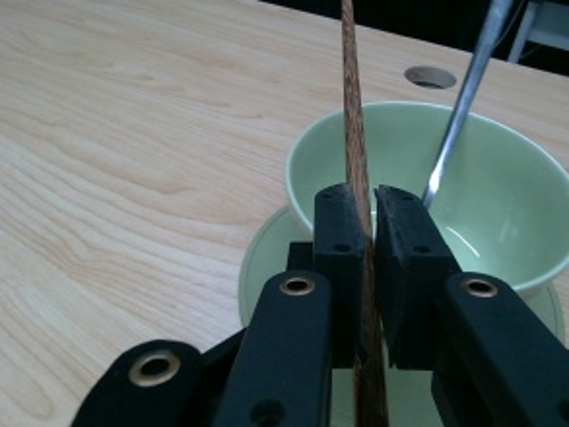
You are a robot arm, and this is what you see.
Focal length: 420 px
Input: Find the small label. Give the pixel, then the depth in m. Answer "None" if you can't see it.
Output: None
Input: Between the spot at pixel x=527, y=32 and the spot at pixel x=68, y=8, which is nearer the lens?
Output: The spot at pixel x=68, y=8
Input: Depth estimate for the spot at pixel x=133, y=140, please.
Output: 0.314 m
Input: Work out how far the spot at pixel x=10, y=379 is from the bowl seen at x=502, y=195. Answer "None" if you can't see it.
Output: 0.233 m
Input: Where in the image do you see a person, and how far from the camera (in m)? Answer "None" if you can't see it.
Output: None
